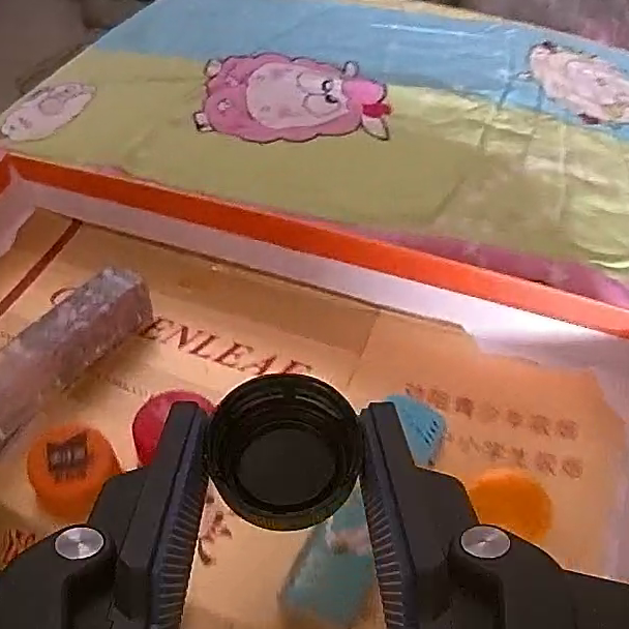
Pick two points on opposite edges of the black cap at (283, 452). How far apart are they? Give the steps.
Actual size ≈ 3.2 cm
Edge pixels: (277, 531), (291, 373)
Apparent size = √((291 - 277)² + (531 - 373)²) = 159 px
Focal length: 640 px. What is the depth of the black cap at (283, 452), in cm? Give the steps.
Distance = focal length × actual size / apparent size = 640 × 3.2 / 159 = 12.9 cm
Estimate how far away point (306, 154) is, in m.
0.333
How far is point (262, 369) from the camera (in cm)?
23.2
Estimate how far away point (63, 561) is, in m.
0.073
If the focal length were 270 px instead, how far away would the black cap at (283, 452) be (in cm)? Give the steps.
Distance = focal length × actual size / apparent size = 270 × 3.2 / 159 = 5.4 cm
